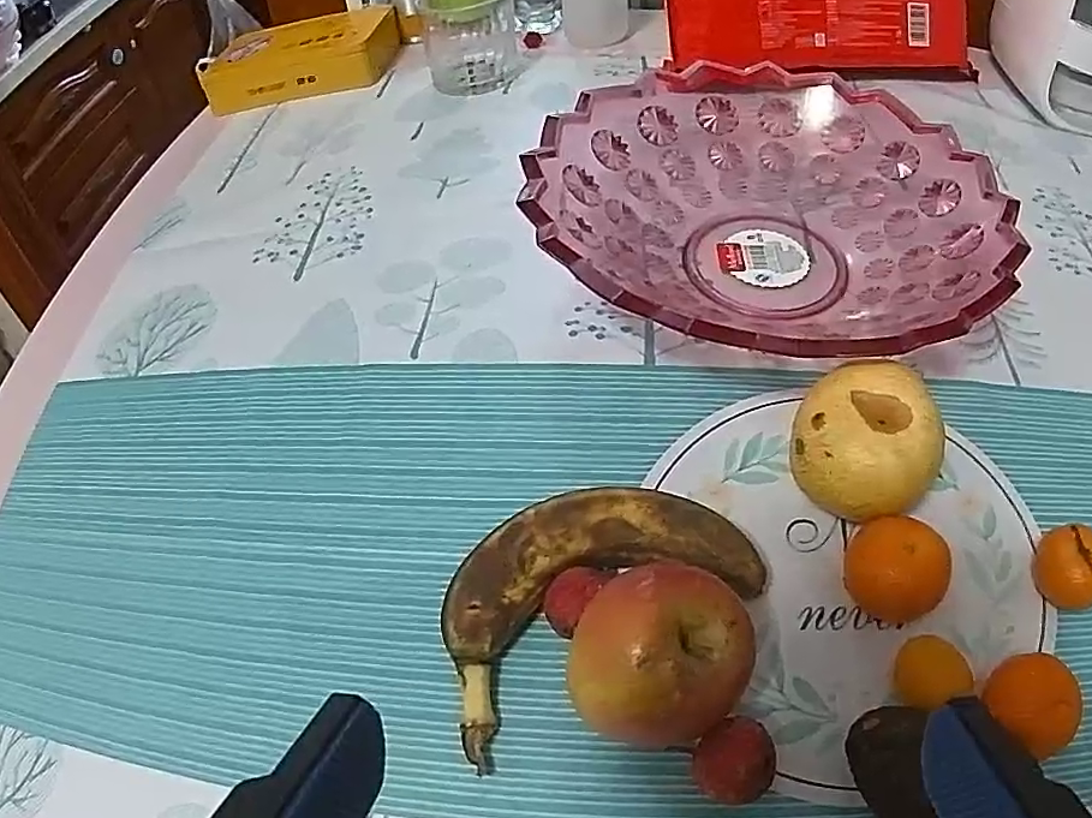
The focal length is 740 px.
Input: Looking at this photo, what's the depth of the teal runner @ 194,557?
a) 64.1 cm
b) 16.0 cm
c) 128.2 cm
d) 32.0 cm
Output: d
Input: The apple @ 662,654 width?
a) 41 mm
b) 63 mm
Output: b
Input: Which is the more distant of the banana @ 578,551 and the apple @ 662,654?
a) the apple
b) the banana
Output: b
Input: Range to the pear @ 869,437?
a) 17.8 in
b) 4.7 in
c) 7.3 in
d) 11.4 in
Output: d
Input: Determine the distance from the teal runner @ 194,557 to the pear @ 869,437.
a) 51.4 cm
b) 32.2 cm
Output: b
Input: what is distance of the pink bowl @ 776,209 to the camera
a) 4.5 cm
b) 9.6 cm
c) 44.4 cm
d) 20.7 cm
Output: c
